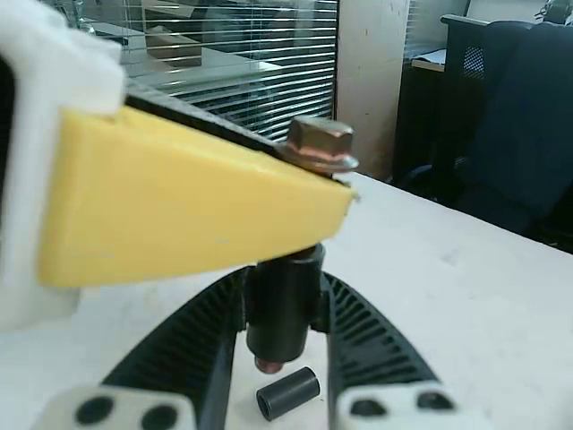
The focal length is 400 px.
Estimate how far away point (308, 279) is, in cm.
11.6
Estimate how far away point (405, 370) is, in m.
0.086
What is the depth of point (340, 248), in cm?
38.9
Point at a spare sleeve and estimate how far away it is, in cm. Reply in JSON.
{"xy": [288, 392], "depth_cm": 23.4}
